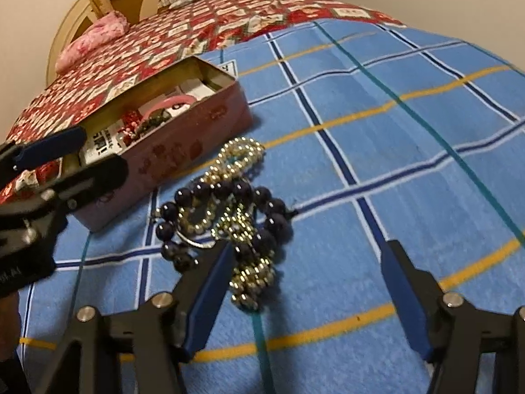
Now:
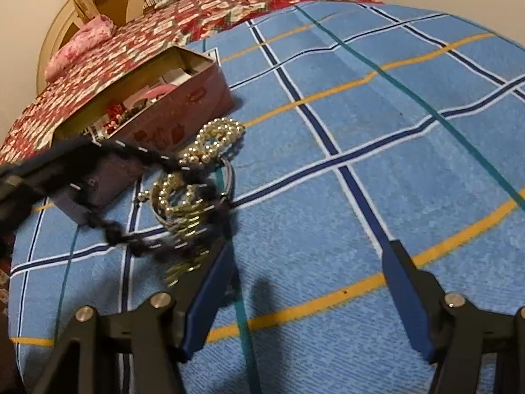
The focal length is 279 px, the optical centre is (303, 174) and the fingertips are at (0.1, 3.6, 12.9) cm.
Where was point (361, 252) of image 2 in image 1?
[376, 282]
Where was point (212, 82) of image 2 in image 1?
[233, 100]
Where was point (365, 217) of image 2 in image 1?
[380, 249]
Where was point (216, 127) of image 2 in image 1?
[237, 146]
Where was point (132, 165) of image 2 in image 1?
[148, 178]
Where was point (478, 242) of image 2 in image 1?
[482, 278]
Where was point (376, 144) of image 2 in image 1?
[393, 177]
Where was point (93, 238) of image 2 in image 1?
[106, 247]
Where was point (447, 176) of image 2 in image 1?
[459, 214]
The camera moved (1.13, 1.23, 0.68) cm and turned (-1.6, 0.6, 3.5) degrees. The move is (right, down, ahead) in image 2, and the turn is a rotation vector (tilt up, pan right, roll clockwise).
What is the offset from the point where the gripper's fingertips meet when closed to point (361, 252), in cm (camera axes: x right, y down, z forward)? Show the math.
In image 1: (376, 282)
Lens distortion: too large to triangulate
Depth: about 12.9 cm
Right of the camera: about 2.8 cm
Down from the camera: about 3.7 cm
Offset = (right, down, depth) - fingertips = (2.8, 3.7, 12.9) - (0.1, 3.6, 12.9) = (2.7, 0.1, 0.0) cm
Between the fingers? maybe
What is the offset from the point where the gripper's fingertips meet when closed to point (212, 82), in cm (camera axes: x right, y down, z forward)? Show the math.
In image 1: (233, 100)
Lens distortion: too large to triangulate
Depth: about 22.4 cm
Right of the camera: about -7.9 cm
Down from the camera: about -8.0 cm
Offset = (right, down, depth) - fingertips = (-7.9, -8.0, 22.4) - (0.1, 3.6, 12.9) = (-8.0, -11.6, 9.5) cm
Between the fingers? no
